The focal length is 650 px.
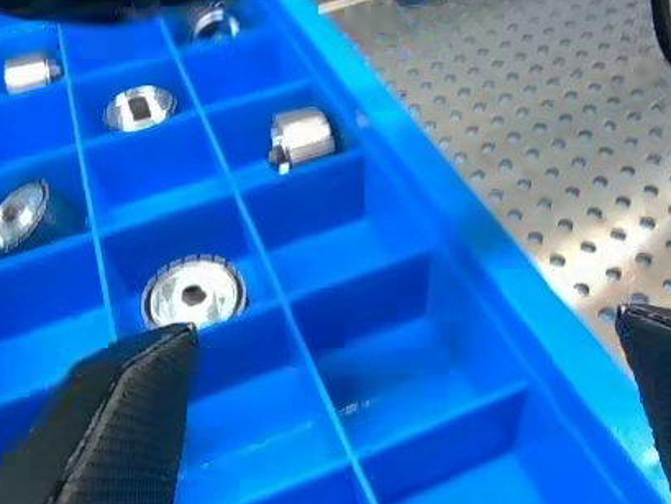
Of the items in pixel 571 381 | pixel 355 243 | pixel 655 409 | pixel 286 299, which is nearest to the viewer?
pixel 655 409

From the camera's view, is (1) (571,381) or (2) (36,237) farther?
(2) (36,237)

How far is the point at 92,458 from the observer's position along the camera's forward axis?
0.068 m

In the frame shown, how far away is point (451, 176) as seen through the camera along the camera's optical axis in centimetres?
21.2

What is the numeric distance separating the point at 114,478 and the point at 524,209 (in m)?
0.243

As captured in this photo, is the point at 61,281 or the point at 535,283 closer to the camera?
the point at 535,283

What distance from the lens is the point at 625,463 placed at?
0.461 feet

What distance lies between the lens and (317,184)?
24.8 centimetres

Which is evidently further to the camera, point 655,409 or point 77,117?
point 77,117

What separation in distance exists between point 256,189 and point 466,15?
0.247 m

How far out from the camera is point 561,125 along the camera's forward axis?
33.0 cm

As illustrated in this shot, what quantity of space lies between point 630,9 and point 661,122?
0.401 feet

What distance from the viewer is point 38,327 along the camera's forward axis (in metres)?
0.237

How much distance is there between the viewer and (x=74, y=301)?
23.6 centimetres

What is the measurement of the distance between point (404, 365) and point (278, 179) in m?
0.081

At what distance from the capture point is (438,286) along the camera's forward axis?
0.220 m

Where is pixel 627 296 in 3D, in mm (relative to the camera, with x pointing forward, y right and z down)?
(254, 117, 18)

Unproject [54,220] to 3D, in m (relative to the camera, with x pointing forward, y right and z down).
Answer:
(0.245, -0.106, -0.012)

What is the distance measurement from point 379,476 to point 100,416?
0.123 meters

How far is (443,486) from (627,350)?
0.359ft

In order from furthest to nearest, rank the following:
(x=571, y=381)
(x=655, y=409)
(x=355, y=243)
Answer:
(x=355, y=243) > (x=571, y=381) > (x=655, y=409)

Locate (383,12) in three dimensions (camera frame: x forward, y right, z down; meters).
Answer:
(0.418, 0.031, -0.156)

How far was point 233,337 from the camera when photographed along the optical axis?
0.675ft
